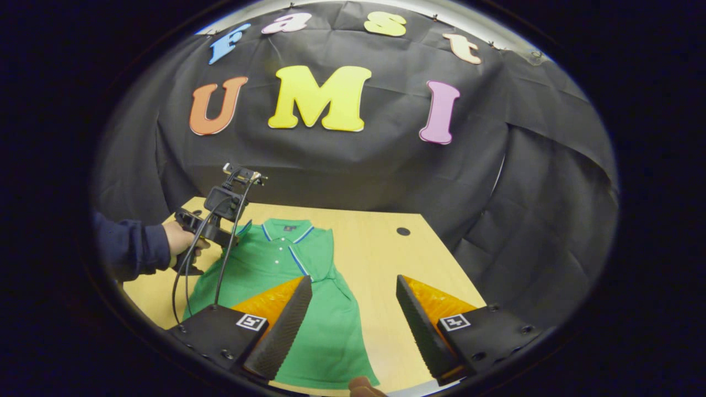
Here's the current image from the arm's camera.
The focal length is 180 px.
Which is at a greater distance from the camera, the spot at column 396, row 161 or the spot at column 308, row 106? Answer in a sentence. Between the spot at column 396, row 161 and the spot at column 308, row 106, the more distant from the lens is the spot at column 396, row 161.
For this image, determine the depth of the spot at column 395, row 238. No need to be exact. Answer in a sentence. Measured from the camera, the spot at column 395, row 238 is 24 inches away.
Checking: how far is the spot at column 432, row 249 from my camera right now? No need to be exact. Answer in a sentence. The camera's distance to the spot at column 432, row 249 comes out to 22 inches.
